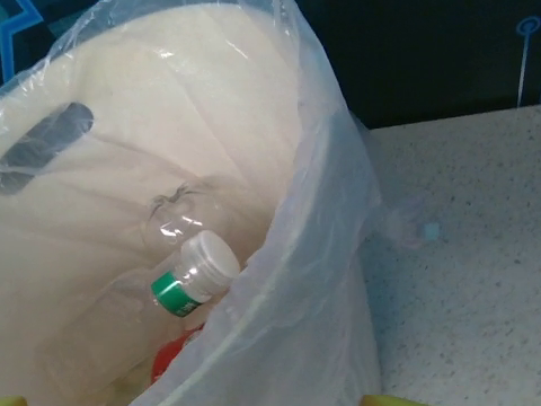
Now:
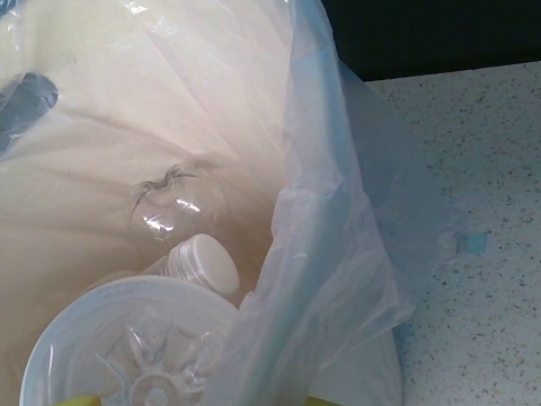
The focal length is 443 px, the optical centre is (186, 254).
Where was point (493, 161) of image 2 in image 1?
[387, 196]
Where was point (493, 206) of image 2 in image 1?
[390, 230]
